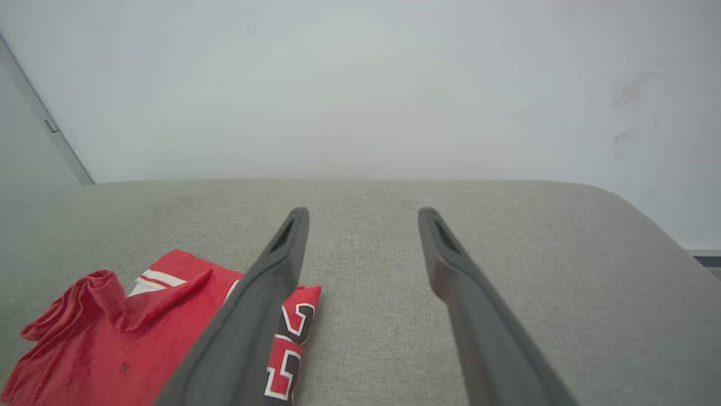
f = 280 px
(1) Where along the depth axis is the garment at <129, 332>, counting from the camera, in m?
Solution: Maybe 0.210 m.
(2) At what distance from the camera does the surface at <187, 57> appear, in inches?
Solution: I'd estimate 23.1 in.
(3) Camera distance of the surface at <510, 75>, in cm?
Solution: Close to 51.5 cm.
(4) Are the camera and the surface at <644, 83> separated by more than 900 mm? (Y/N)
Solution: N
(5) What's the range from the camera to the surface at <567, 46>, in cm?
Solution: It's roughly 47.6 cm from the lens.
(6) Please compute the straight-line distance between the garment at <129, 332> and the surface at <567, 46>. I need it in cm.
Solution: It's about 72.1 cm.
